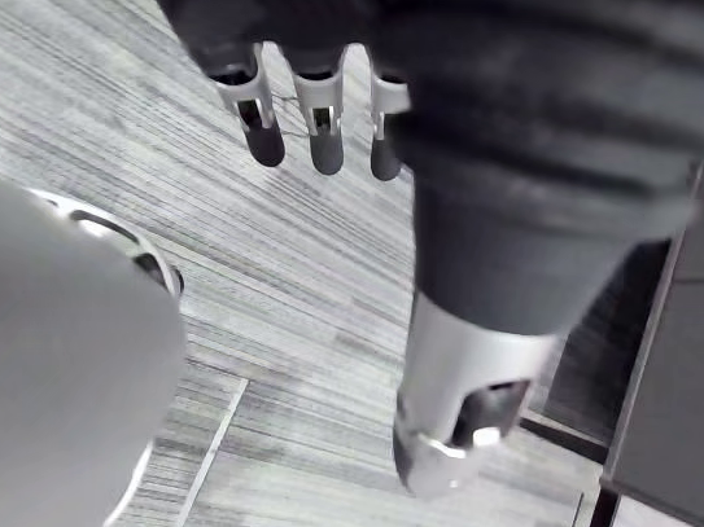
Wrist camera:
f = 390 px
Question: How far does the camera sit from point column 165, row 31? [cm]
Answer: 50.9 centimeters

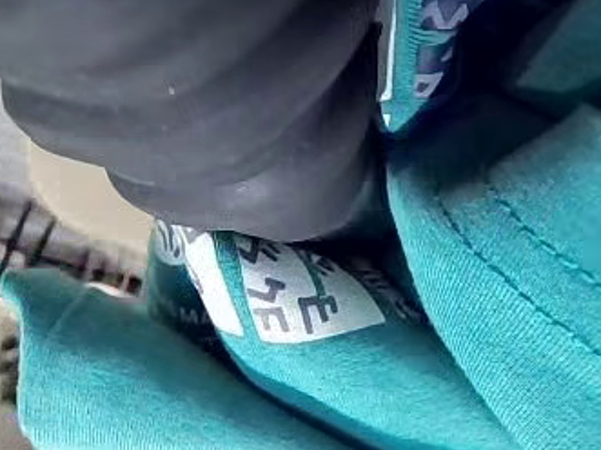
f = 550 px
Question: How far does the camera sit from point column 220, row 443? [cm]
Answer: 8.0 centimeters

